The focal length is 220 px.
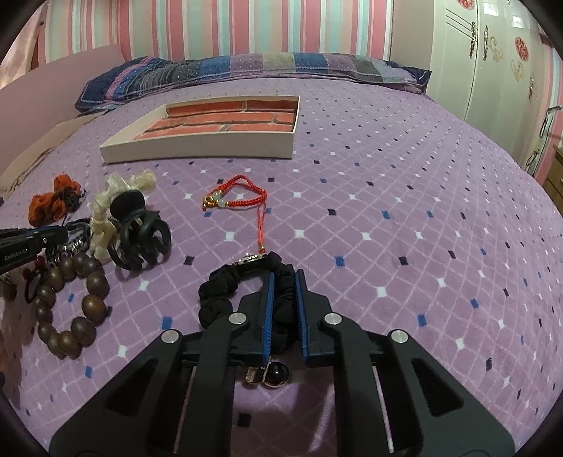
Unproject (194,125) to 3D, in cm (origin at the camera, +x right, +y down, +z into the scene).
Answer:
(-16.9, -19.3, 37.1)

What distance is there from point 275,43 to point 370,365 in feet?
6.063

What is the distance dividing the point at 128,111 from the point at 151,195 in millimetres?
784

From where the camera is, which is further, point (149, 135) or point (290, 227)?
point (149, 135)

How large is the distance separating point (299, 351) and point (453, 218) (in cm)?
20.2

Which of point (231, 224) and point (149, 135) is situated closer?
point (231, 224)

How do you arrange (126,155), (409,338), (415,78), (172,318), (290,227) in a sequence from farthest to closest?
(415,78)
(126,155)
(290,227)
(172,318)
(409,338)

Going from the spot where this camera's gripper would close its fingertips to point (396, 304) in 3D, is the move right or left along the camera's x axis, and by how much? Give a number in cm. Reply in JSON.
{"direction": "right", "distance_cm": 7.3}

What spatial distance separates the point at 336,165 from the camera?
0.250 metres

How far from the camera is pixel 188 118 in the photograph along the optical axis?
410 millimetres

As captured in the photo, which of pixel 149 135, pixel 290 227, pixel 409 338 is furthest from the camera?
pixel 149 135

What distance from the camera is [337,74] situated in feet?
2.966

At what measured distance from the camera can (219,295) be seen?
0.385 ft

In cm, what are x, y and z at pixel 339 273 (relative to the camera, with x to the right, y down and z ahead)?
(3.9, 3.3, 13.9)

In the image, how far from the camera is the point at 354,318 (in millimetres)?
114

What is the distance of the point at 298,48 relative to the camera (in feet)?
4.145

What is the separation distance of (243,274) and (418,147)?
367mm

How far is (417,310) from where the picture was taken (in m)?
0.114

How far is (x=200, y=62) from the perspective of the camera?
89.1 cm

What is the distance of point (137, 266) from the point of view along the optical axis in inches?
5.16

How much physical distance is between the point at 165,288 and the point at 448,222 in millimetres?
256

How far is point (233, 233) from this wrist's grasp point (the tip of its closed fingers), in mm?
59

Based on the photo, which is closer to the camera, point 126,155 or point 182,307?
point 182,307

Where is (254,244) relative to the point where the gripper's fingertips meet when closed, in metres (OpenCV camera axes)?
(-0.020, -0.022, 0.028)

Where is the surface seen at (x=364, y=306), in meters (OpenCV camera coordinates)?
(0.051, 0.051, 0.120)

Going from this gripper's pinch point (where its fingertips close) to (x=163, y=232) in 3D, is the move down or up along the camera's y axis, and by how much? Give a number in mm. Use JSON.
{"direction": "up", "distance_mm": 30}

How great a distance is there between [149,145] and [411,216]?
0.340m
